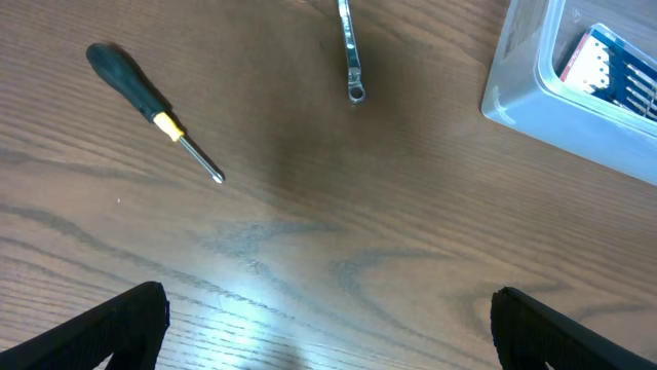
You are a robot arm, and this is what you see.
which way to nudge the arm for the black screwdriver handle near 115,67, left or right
left

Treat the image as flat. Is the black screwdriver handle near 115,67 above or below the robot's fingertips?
above

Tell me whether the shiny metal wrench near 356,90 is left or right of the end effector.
right

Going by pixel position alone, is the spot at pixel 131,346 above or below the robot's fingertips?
below

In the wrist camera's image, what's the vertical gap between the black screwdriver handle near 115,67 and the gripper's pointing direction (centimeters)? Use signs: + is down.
-4

